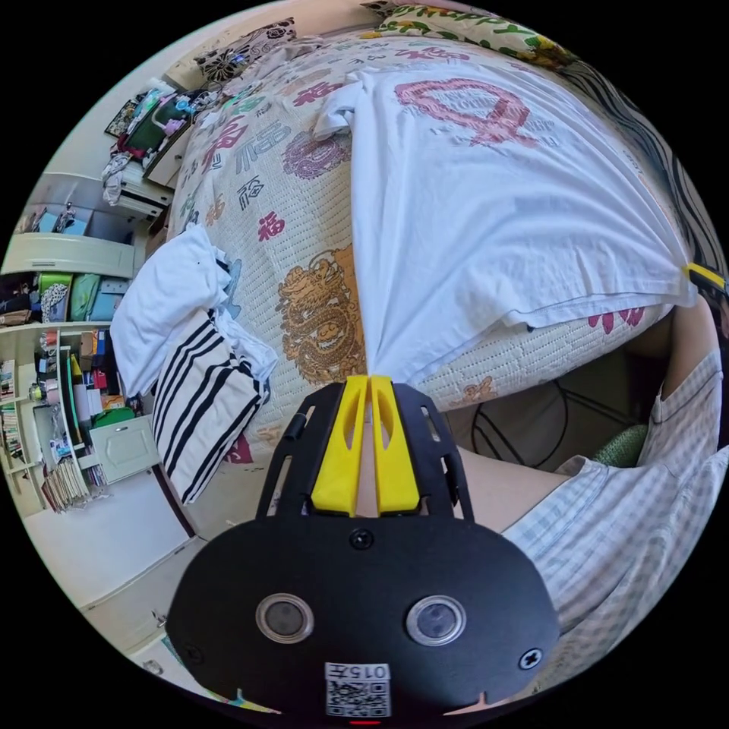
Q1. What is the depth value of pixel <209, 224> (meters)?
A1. Roughly 0.301 meters.

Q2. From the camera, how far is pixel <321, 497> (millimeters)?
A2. 62 millimeters from the camera.

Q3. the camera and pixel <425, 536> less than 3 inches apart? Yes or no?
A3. yes

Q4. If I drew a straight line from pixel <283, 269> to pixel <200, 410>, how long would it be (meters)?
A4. Approximately 0.240 meters.

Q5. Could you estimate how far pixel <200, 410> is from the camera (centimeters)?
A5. It's about 25.7 centimeters away.

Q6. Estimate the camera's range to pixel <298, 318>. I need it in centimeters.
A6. Close to 27.0 centimeters.

